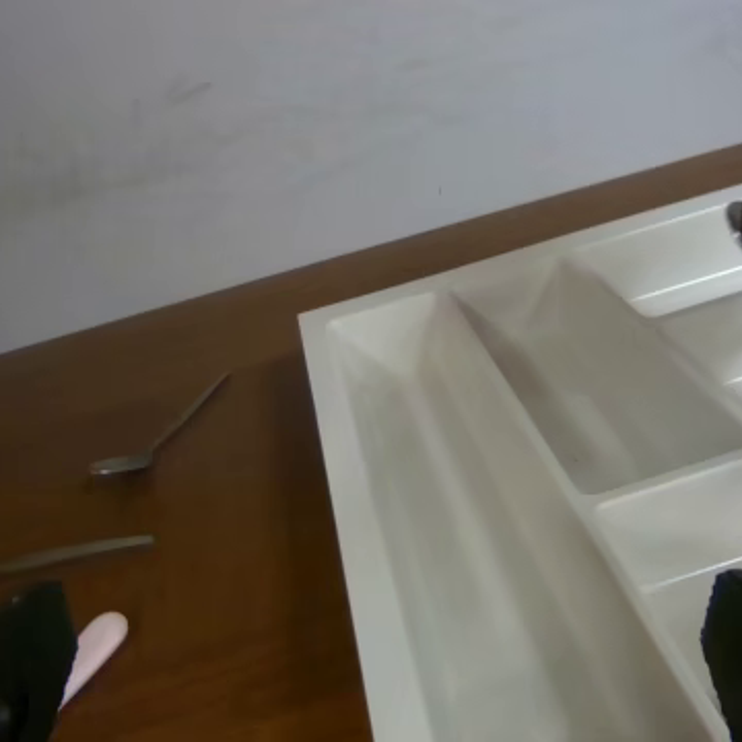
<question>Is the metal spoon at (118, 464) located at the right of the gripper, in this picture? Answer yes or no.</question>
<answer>no</answer>
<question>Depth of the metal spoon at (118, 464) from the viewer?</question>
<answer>approx. 423 millimeters</answer>
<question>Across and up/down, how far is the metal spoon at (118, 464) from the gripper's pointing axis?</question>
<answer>175 millimeters to the left / 166 millimeters down</answer>
